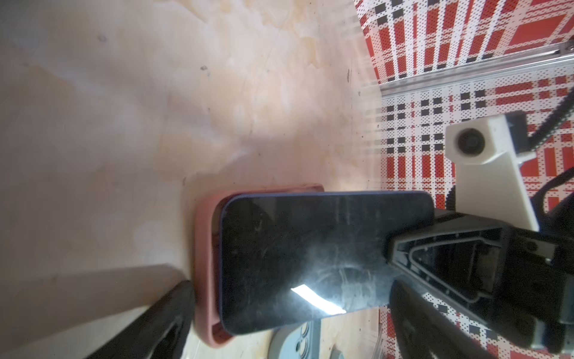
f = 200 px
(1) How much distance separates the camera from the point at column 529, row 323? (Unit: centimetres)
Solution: 12 cm
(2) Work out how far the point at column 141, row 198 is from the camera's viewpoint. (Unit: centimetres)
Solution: 8 cm
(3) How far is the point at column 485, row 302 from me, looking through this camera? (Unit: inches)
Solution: 5 in
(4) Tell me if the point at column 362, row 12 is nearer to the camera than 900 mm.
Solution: Yes
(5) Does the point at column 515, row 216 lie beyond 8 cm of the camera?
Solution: Yes
